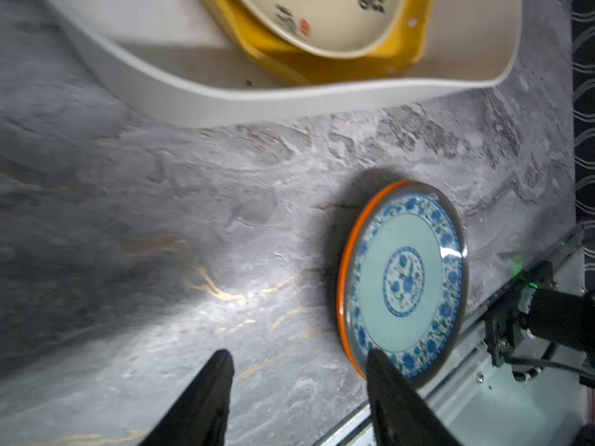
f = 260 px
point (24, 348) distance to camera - 11.7cm.
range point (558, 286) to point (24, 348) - 65.8cm.
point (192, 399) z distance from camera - 6.8cm.
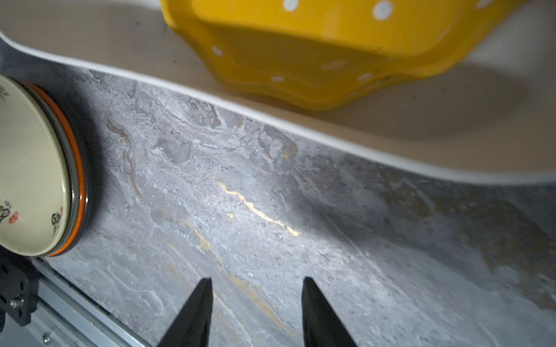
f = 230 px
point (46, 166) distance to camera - 18.8cm.
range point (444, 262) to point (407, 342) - 5.0cm.
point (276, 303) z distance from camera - 16.2cm.
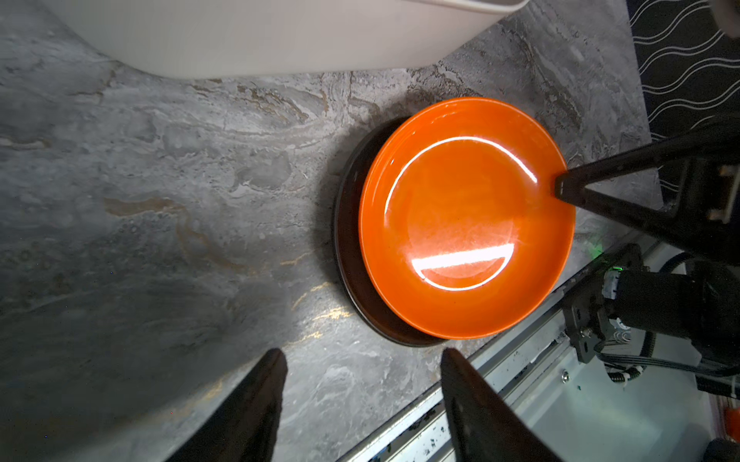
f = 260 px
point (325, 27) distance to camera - 11.1cm.
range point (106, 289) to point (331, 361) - 12.0cm.
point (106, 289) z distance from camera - 11.9cm.
